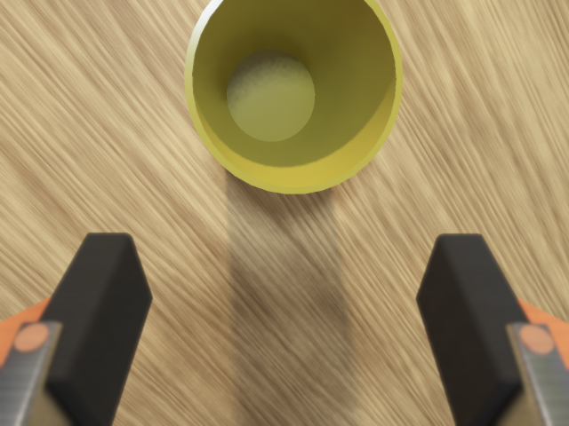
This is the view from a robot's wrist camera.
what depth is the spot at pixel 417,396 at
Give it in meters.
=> 0.326
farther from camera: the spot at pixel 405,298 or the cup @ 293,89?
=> spot at pixel 405,298
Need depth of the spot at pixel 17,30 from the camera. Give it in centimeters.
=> 22.3
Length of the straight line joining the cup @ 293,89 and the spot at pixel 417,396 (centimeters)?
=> 26.6
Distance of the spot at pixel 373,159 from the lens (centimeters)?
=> 27.2
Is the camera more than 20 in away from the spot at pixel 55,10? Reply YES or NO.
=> NO
